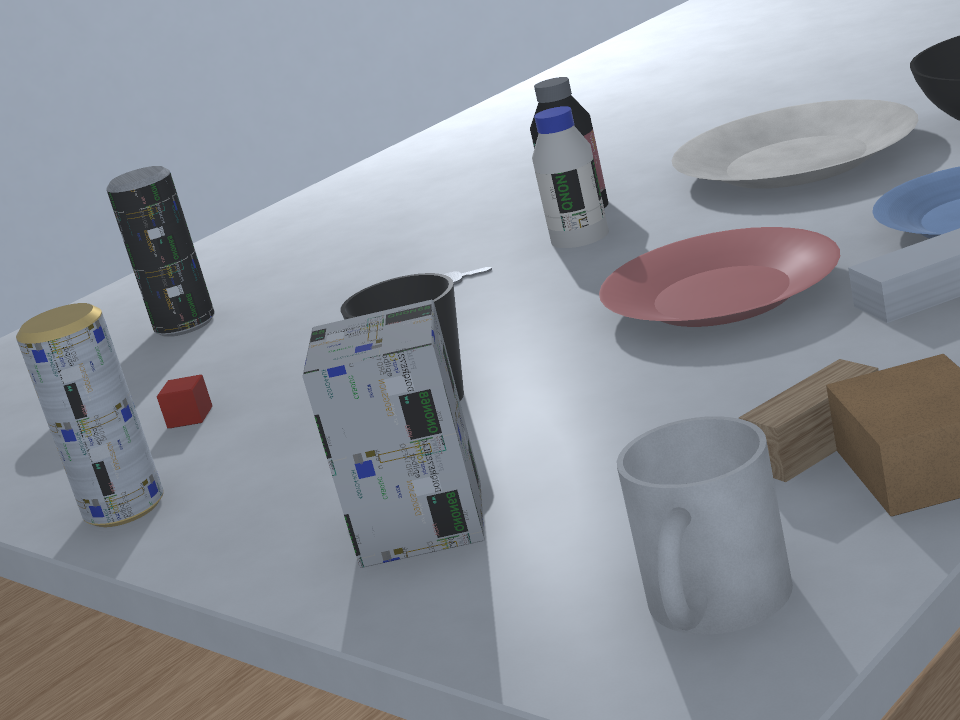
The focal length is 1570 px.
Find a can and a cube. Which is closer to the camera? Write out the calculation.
Can: at (161, 250), depth ~ 127.4 cm
Cube: at (184, 401), depth ~ 110.5 cm
Comparison: 110.5 < 127.4
Closer to the camera: cube
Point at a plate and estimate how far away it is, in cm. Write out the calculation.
Position in the image: (795, 143)
Endpoints: (676, 169), (917, 121)
Span in pixels = sqrt((917 - 676)**2 + (169 - 121)**2) = 246 px
Real span ~ 20.2 cm
Distance = focal length * real span / span in pixels = 1570 * 20.2 / 246 = 128.9 cm
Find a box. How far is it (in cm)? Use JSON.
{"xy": [902, 432], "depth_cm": 76.9}
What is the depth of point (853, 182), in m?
1.265
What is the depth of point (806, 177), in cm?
127.2
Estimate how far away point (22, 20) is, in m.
4.212
